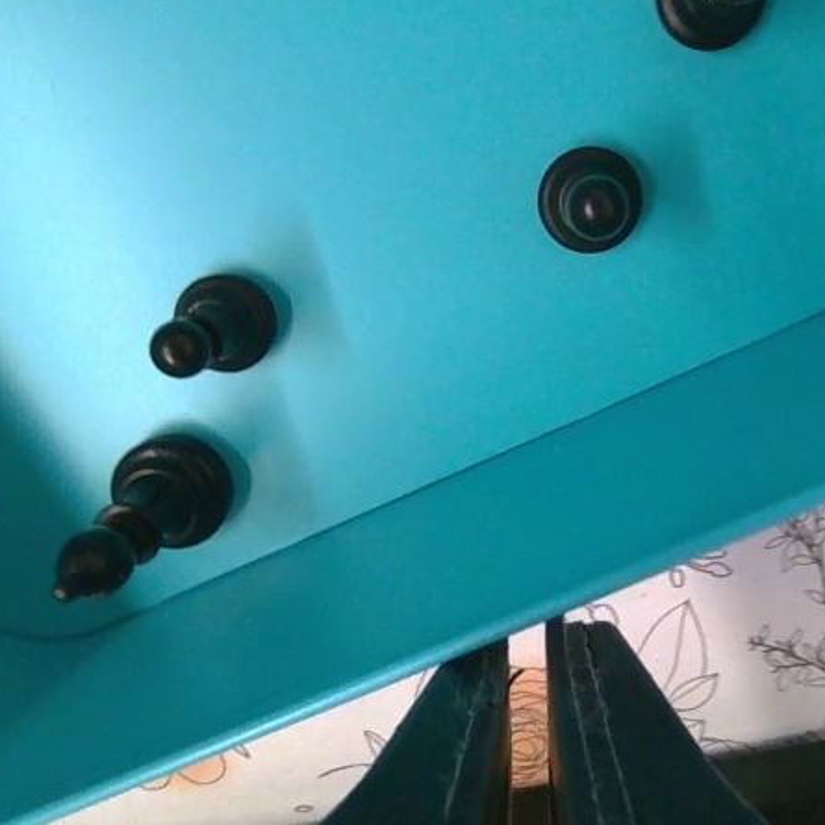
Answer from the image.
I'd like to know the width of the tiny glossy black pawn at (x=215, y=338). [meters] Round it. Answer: 0.02m
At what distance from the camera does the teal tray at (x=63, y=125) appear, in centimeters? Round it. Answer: 12cm
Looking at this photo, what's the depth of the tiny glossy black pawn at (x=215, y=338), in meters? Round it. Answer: 0.12m
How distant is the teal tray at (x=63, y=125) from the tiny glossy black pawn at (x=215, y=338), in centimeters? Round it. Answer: 4cm
